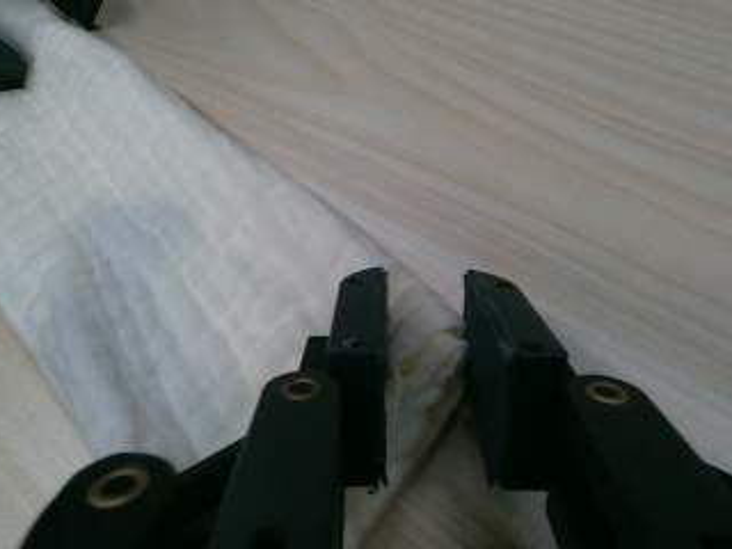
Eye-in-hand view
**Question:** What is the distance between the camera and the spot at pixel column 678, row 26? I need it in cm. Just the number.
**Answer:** 16

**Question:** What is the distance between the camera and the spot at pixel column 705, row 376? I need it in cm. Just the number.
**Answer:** 10

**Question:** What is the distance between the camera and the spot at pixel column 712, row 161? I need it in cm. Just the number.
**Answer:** 13

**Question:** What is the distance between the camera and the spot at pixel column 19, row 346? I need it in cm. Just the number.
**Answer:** 12

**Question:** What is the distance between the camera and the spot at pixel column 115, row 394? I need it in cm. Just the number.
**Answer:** 9

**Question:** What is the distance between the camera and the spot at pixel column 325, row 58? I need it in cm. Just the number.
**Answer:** 17

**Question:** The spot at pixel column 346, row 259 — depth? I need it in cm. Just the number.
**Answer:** 10

